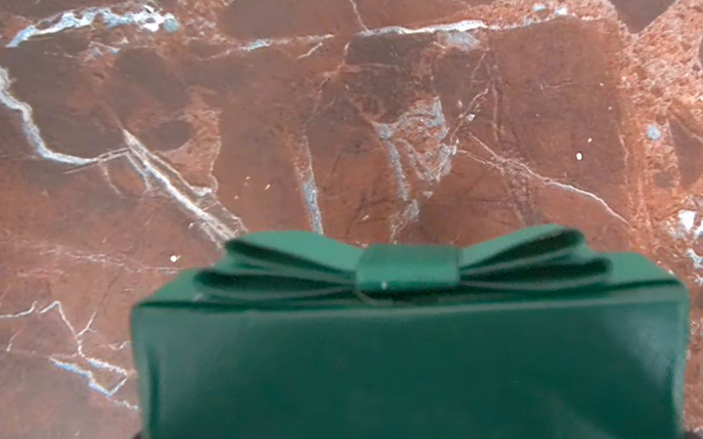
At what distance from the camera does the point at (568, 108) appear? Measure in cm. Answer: 18.6 cm
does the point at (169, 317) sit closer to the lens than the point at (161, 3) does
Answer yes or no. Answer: yes
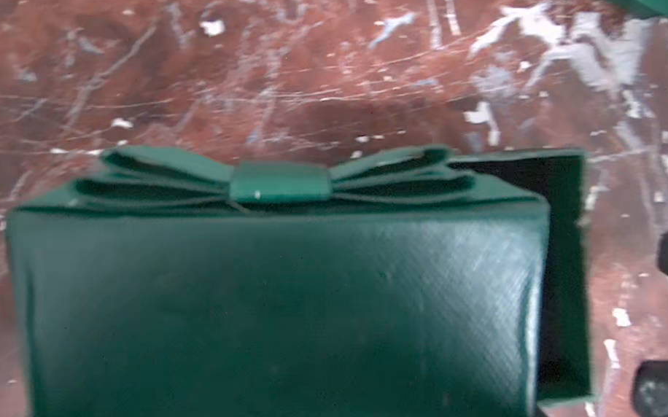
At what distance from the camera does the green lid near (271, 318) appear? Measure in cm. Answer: 7.8 cm
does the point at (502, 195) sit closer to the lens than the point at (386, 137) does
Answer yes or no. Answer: yes
